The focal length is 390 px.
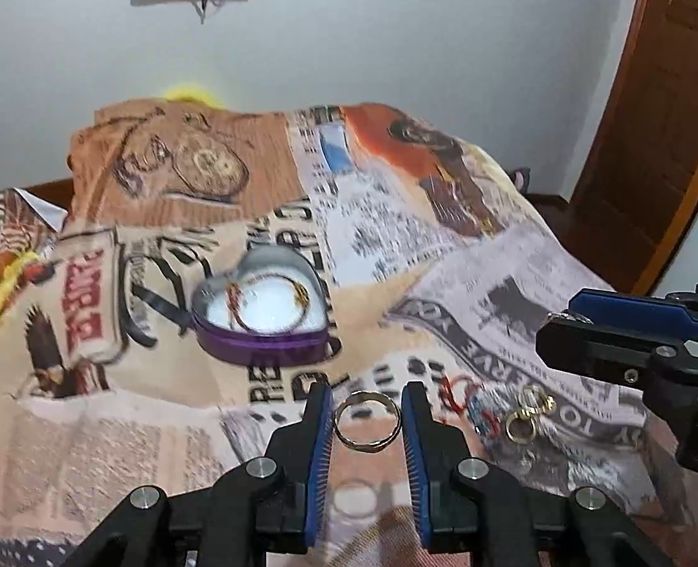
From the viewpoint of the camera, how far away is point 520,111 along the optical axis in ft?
5.441

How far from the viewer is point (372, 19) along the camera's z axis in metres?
1.209

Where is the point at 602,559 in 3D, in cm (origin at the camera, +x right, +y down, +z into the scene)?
(4.4, 4.8, 4.4)

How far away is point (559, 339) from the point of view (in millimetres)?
118

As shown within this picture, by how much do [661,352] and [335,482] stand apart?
151 mm

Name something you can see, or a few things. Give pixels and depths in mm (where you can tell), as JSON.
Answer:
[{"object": "printed bedspread", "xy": [148, 459], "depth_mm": 181}, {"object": "purple heart-shaped tin", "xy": [260, 312], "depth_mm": 274}, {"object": "plain gold ring", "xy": [367, 426]}]

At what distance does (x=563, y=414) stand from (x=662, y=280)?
4.085 ft

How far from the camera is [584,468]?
0.166 metres

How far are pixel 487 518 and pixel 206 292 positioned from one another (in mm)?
253

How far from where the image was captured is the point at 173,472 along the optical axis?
7.07 inches

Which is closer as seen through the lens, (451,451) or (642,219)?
(451,451)

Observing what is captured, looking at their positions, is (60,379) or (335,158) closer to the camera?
(60,379)

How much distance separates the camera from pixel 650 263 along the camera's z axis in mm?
1038

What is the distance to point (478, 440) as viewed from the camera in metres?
0.191

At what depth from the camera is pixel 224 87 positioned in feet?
4.025

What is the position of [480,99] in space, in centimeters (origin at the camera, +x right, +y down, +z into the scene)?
(59.1, -84.9, 156.0)

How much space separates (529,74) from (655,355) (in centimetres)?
193.1

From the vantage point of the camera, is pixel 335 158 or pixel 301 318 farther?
pixel 335 158
